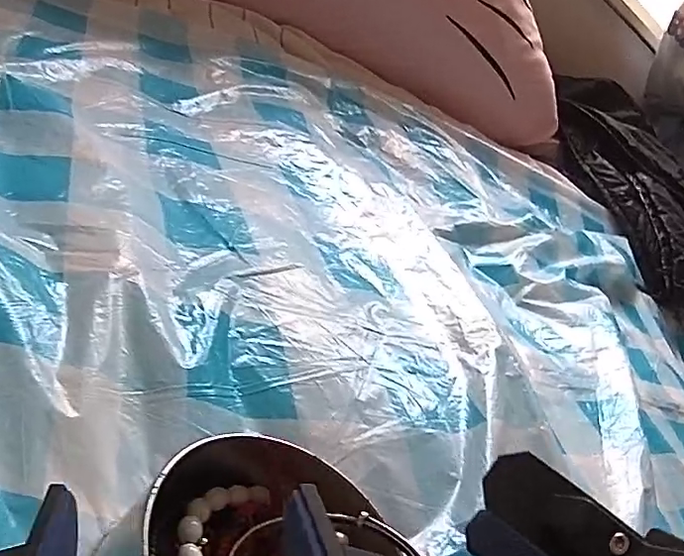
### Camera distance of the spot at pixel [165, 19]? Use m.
0.641 m

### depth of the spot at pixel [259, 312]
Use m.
0.305 m

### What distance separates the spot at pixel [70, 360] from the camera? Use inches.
8.2 in

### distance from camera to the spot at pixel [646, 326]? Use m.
0.786 m

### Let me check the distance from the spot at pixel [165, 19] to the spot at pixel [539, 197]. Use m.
0.555 m

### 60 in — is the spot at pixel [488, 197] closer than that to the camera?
yes

